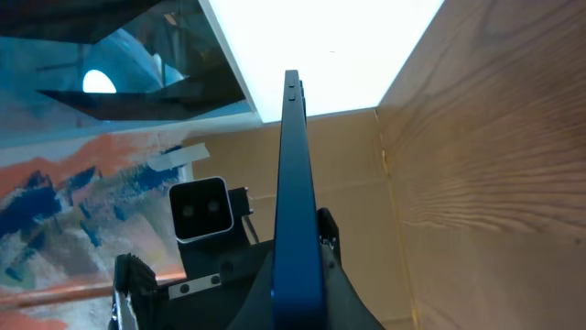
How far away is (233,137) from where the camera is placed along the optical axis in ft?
2.978

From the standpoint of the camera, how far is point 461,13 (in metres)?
0.417

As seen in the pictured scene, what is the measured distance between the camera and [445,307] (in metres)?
0.608

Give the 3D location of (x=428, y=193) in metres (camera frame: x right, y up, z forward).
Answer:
(0.287, -0.062, 0.611)

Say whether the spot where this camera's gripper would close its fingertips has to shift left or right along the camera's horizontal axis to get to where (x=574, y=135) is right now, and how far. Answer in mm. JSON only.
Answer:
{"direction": "right", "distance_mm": 267}

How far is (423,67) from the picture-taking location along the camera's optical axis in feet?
1.822

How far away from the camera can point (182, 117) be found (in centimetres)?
92.3

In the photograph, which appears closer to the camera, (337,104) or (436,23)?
(436,23)

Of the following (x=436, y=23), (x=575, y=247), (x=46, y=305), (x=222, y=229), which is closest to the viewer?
(x=222, y=229)

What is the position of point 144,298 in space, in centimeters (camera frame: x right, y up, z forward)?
(-7.8, -7.2, 15.8)

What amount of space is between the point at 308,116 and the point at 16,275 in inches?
39.13

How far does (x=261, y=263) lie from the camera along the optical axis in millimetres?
193

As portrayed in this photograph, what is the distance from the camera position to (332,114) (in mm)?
912

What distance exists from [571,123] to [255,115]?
2.400 feet

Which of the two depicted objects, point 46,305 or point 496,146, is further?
point 46,305

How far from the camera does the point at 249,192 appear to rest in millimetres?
878

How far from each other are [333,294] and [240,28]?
0.517m

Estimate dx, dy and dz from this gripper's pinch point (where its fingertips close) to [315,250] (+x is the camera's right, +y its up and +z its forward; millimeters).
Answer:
(6, 15, -28)

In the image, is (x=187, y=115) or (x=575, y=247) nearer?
(x=575, y=247)

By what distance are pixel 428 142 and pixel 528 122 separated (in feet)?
0.821

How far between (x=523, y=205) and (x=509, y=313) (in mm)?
168

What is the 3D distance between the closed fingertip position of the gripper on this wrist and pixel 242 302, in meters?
0.110

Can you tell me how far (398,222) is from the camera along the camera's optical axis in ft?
2.739

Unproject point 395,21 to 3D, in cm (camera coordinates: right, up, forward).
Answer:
(17.6, 23.8, 49.5)

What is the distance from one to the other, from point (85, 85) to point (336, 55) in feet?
2.010

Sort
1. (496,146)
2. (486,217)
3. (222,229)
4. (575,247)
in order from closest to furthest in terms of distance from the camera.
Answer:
(222,229)
(575,247)
(496,146)
(486,217)

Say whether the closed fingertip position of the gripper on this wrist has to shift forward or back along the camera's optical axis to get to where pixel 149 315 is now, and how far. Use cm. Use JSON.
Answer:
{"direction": "forward", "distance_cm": 6.7}
